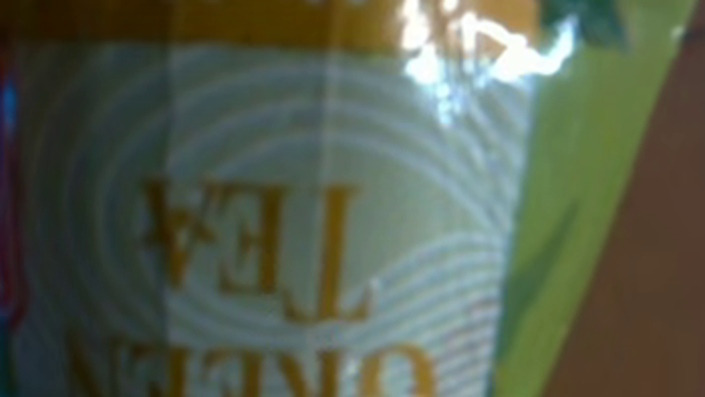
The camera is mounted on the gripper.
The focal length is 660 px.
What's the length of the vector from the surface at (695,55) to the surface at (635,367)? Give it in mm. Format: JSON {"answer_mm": 131}
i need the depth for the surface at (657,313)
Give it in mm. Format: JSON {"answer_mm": 237}
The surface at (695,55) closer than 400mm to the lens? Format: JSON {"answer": true}
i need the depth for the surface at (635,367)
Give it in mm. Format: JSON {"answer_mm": 259}
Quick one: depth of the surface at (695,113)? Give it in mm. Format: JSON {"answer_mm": 184}
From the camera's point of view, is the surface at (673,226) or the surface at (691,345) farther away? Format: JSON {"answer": "surface at (691,345)"}
